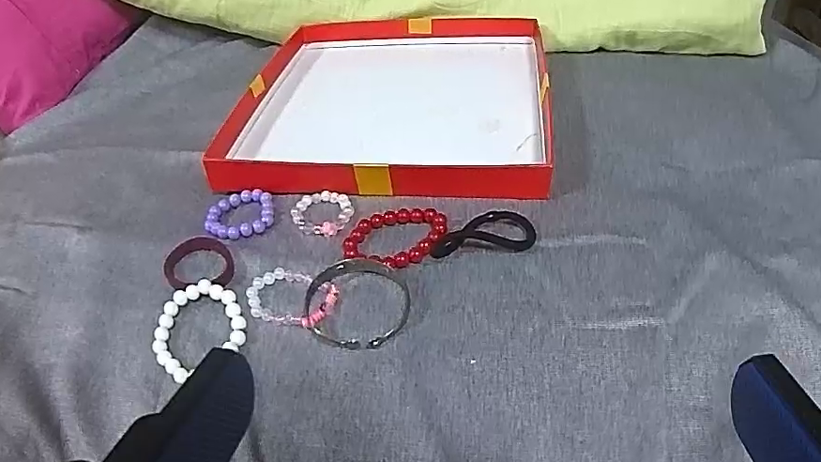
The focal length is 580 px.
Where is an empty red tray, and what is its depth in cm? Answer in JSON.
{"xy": [386, 106], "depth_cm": 50.9}
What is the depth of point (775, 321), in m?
0.318
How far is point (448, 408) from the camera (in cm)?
28.2
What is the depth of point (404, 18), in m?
0.611
